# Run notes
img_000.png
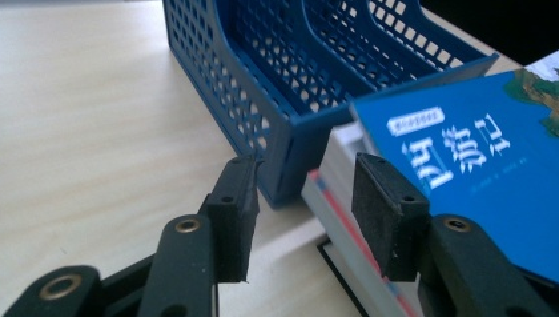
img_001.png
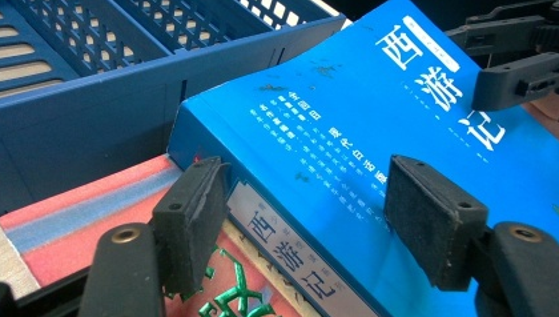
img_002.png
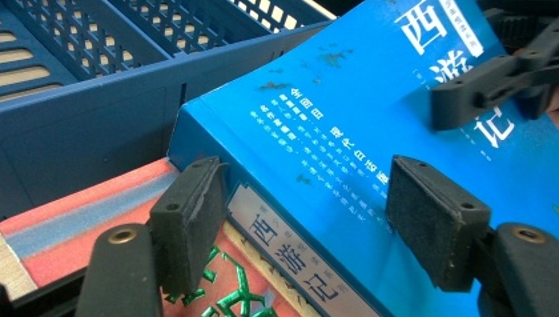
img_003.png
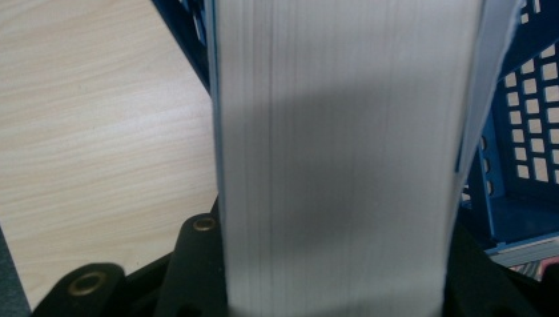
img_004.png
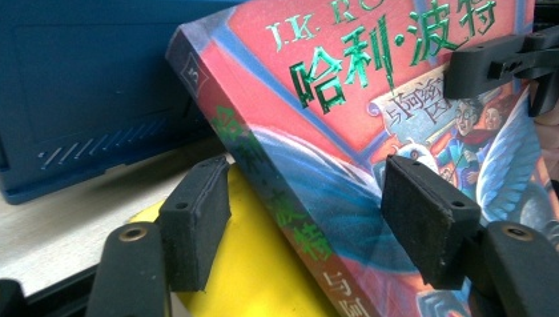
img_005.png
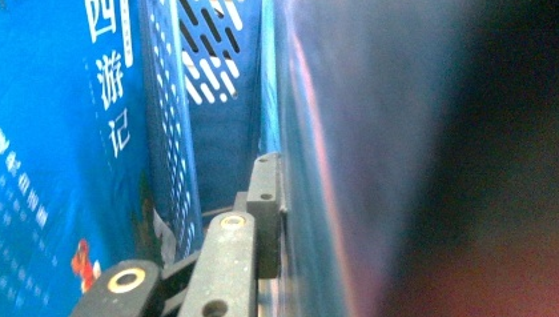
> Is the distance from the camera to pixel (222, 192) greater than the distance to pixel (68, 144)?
yes
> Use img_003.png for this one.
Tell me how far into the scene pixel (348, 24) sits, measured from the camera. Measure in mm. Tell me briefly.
Looking through the camera, pixel (348, 24) is about 51 mm away.
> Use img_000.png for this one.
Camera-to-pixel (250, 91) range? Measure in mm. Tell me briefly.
The range from the camera to pixel (250, 91) is 206 mm.
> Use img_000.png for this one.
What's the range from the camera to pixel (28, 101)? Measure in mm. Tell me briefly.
The distance from the camera to pixel (28, 101) is 260 mm.
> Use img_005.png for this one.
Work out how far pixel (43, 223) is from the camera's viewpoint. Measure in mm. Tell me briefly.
The photo places pixel (43, 223) at a depth of 84 mm.
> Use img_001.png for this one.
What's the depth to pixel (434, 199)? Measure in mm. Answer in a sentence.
Seen from the camera, pixel (434, 199) lies at a depth of 69 mm.
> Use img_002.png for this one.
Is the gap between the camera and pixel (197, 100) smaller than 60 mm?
no
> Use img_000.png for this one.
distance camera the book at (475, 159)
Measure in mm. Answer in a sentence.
The estimated depth of the book at (475, 159) from the camera is 158 mm.
